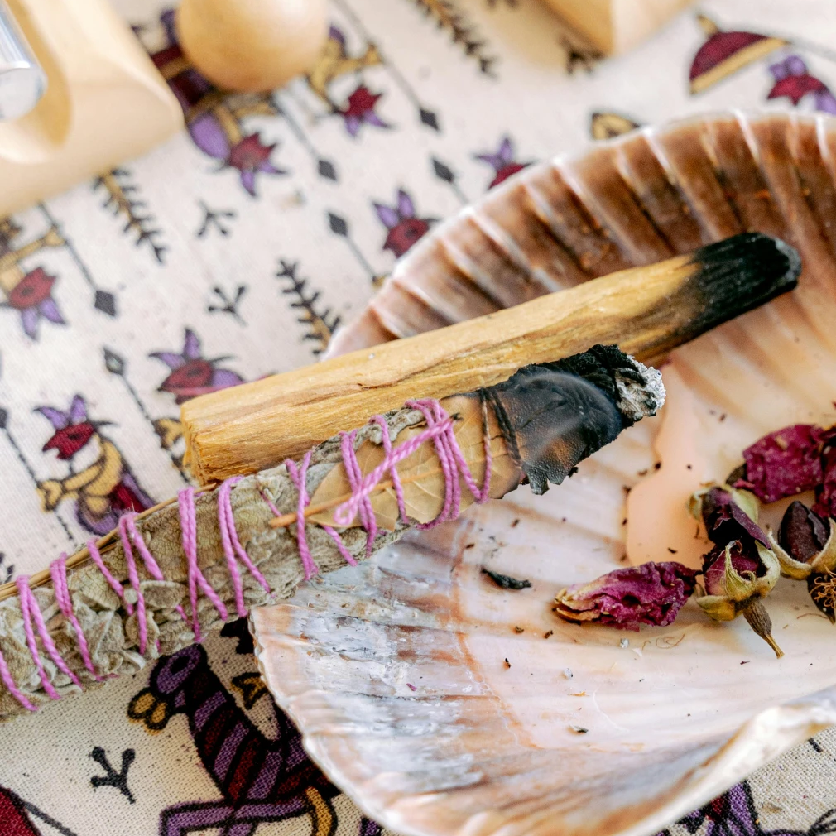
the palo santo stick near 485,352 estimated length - 9.0 cm.
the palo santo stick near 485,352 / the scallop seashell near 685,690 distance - 5.5 cm.
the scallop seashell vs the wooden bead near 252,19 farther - The wooden bead.
